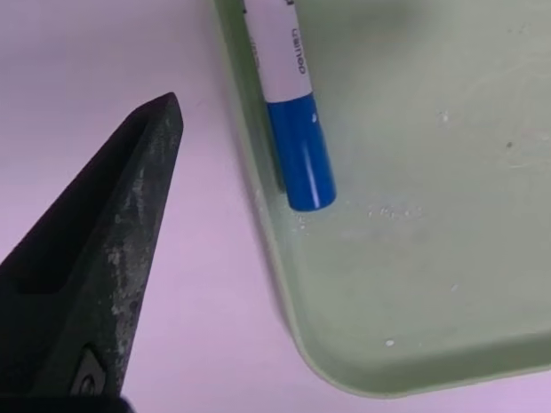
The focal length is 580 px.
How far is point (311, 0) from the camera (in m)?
0.185
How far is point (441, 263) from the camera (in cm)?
21.2
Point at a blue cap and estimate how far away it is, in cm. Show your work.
Location: (300, 145)
Opposite edges: (289, 101), (315, 210)
Size in pixels = √((315 − 289)² + (210 − 101)²) = 112 px
True size ≈ 3.7 cm
Depth = focal length × true size ÷ size in pixels = 580 × 3.7 ÷ 112 = 19.2 cm
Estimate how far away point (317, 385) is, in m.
0.227
